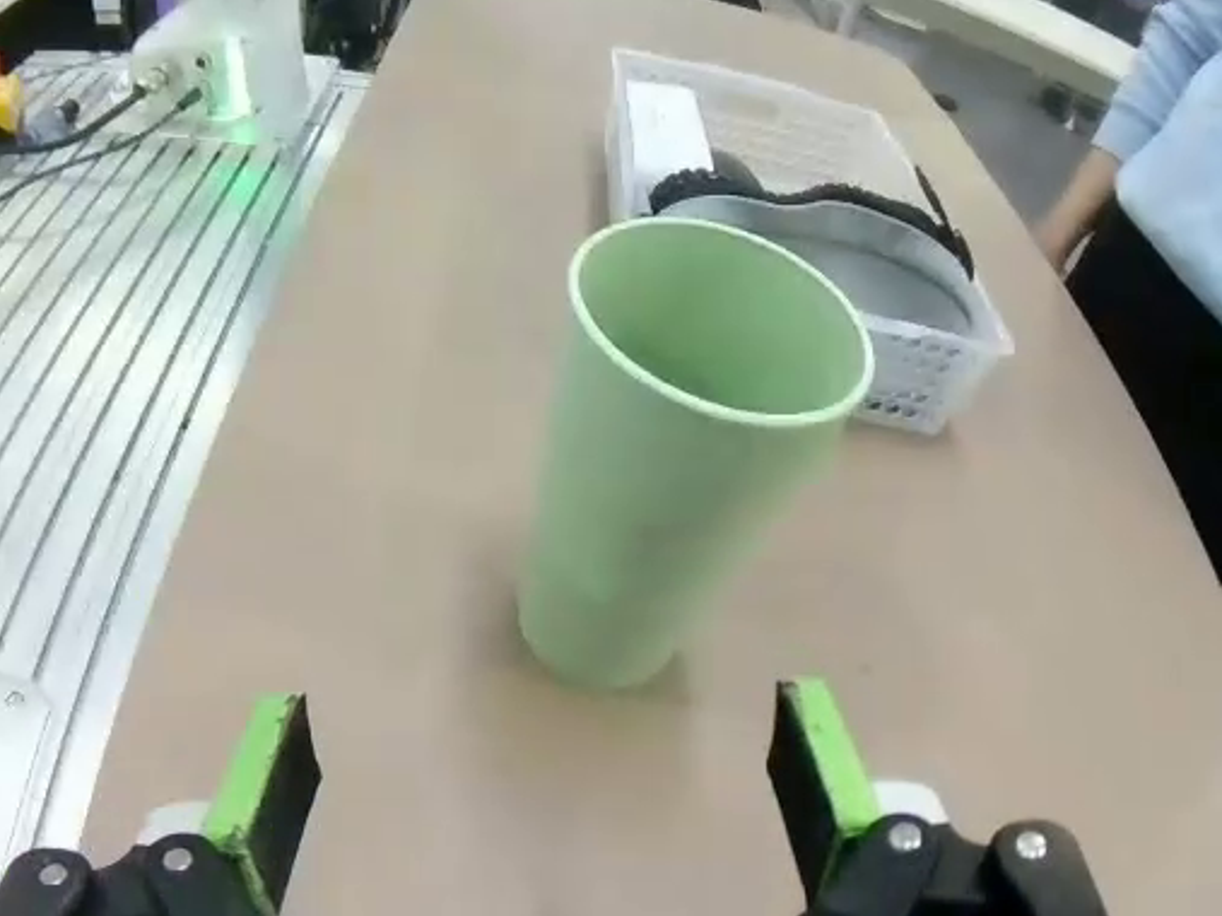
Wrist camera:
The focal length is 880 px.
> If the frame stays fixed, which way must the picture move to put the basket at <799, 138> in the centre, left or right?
left
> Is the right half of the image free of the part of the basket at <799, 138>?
no
